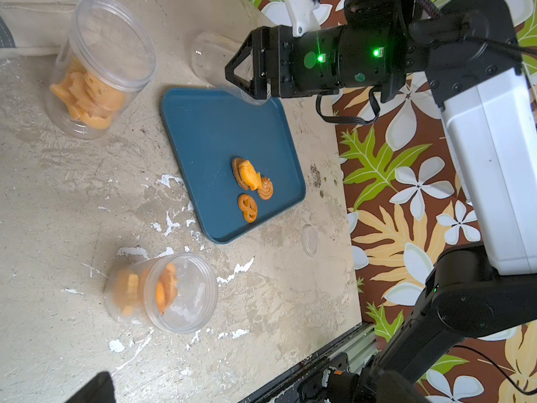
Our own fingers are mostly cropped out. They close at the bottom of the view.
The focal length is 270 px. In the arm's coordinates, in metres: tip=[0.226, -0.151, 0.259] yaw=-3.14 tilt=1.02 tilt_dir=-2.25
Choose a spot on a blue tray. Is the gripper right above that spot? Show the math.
Blue tray: at (218, 128)
Spot straight below the gripper: (66, 341)
Gap right in the picture ≈ 0.168 m
Gap up in the picture ≈ 0.300 m
Picture right, in the arm's axes = (cos(yaw), sin(yaw)) = (cos(-3.14), sin(-3.14)) = (-1.000, -0.002)
Picture up, in the arm's axes = (-sin(yaw), cos(yaw)) = (0.002, -1.000)
Move = gap right * picture right + gap up * picture up = 0.168 * (-1.000, -0.002) + 0.300 * (0.002, -1.000) = (-0.167, -0.300) m
New position = tip + move = (0.226, -0.151) + (-0.167, -0.300) = (0.059, -0.451) m
Distance to move = sqrt((-0.167)^2 + (-0.300)^2) = 0.343 m
Lined up (within 0.02 m)? 0.343 >= 0.02, so no
